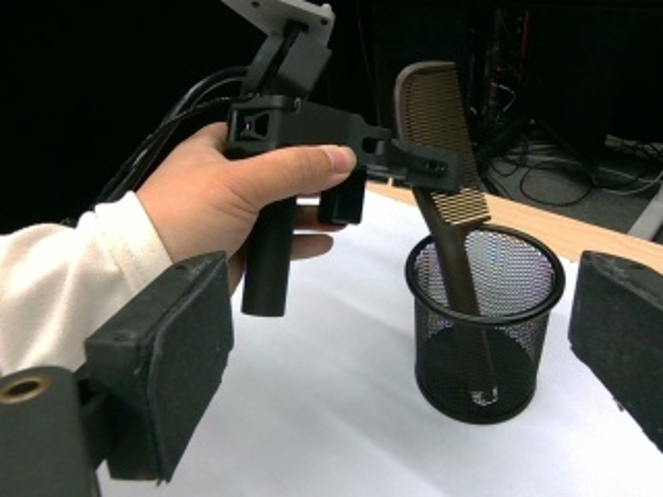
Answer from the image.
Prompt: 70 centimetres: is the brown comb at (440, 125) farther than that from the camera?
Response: No.

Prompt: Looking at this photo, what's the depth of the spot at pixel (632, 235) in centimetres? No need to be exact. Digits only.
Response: 136

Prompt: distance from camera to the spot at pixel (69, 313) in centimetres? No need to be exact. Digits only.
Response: 18

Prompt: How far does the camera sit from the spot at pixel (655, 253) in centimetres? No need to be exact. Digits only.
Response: 42

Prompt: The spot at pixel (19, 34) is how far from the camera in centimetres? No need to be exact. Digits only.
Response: 79

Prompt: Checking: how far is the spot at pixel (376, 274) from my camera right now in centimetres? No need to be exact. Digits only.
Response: 42

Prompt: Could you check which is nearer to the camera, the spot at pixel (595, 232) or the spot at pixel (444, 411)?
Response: spot at pixel (444, 411)

